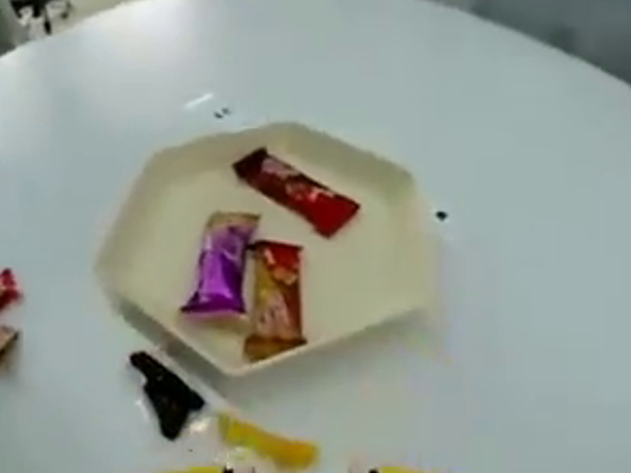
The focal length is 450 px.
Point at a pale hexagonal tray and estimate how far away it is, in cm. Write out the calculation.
Location: (368, 275)
Edge pixels: (111, 293), (417, 191)
Apparent size = √((417 − 111)² + (293 − 191)²) = 323 px
True size ≈ 21.7 cm
Depth = focal length × true size / apparent size = 450 × 21.7 / 323 = 30.2 cm
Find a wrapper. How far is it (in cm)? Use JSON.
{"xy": [221, 264], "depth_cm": 26.2}
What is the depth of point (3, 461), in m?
0.190
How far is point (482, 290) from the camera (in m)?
0.284
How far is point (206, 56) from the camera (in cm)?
51.7
